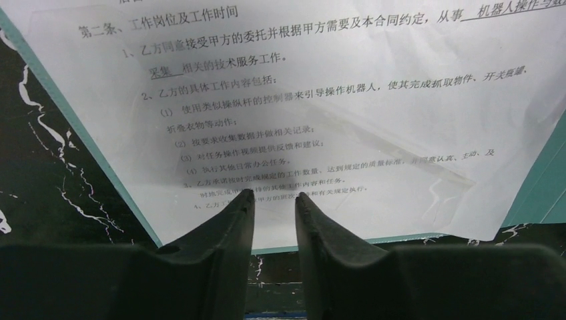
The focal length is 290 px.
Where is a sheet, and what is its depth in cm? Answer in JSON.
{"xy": [334, 100], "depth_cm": 12.2}
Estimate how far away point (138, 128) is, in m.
0.13
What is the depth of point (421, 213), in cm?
17.7
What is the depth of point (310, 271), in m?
0.08
